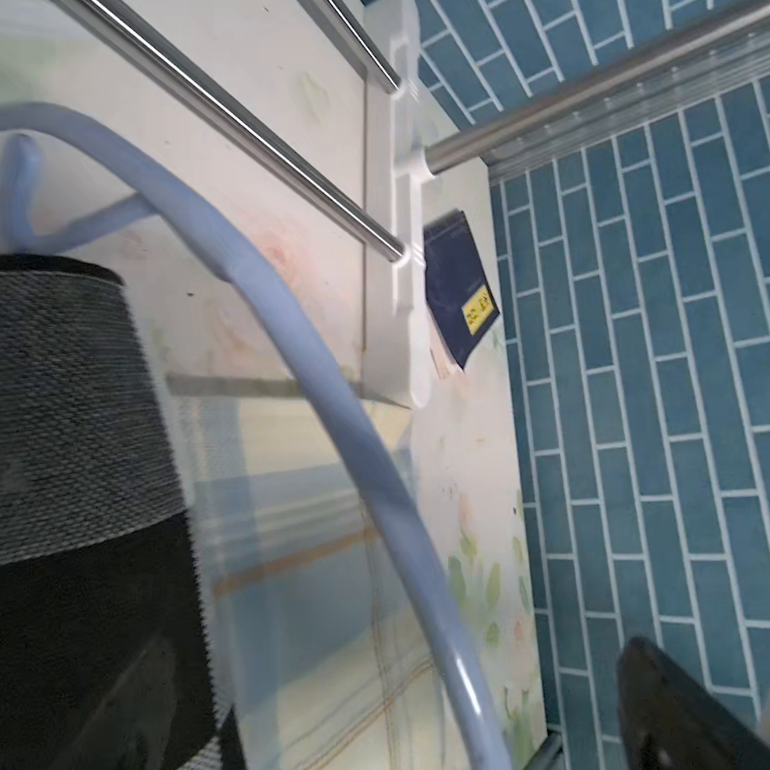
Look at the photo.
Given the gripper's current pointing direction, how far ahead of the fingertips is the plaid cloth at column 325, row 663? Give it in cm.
It's 12.8 cm.
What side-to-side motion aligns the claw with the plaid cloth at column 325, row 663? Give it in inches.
1.5 in left.
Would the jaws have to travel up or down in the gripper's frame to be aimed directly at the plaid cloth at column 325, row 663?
You'd move down.
